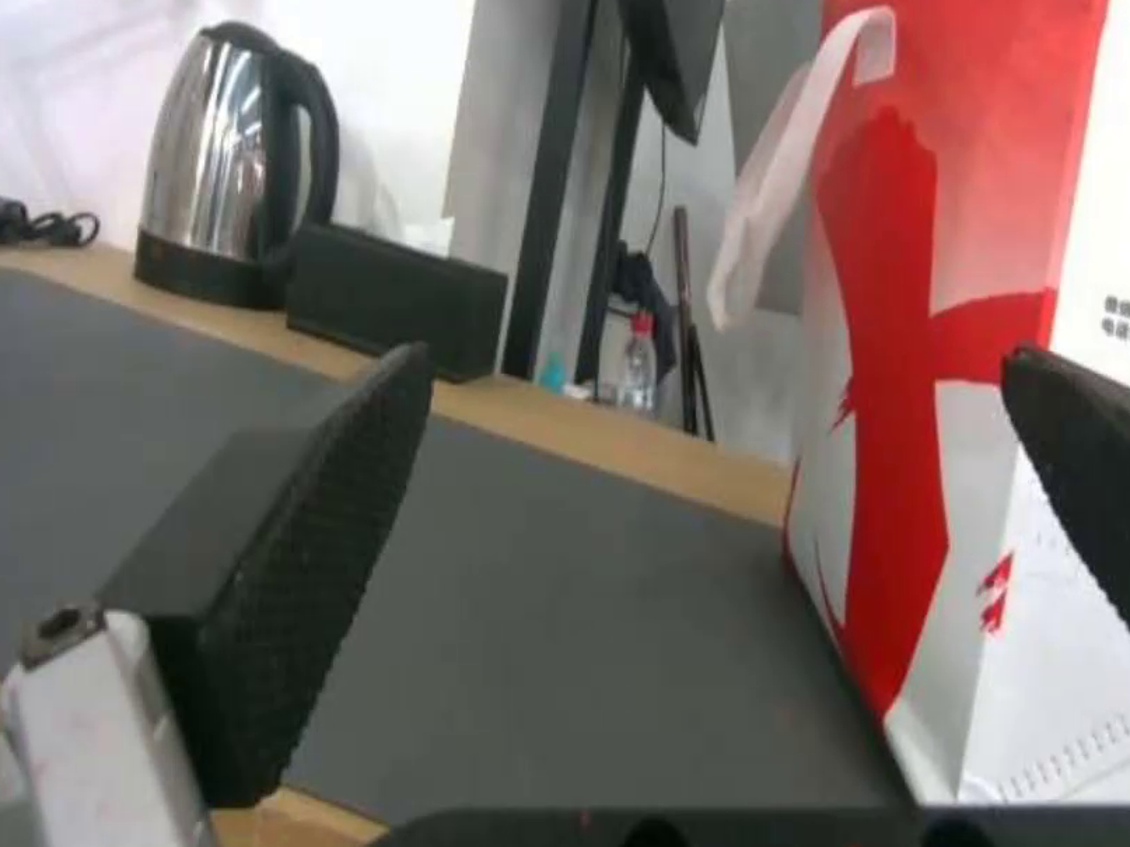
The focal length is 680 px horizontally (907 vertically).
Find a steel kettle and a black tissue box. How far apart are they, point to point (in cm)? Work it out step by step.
Steel kettle: pixel (230, 174), depth ≈ 76.9 cm
Black tissue box: pixel (392, 294), depth ≈ 76.5 cm
Gap in the image plane ≈ 21.5 cm
Depth gap = 76.9 − 76.5 = 0.4 cm
Distance = √(gap in the image plane² + depth gap²) = √(21.5² + 0.4²) = 21.5 cm
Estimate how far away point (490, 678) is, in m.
0.297
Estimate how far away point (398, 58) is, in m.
0.867
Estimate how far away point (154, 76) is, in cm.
89.7
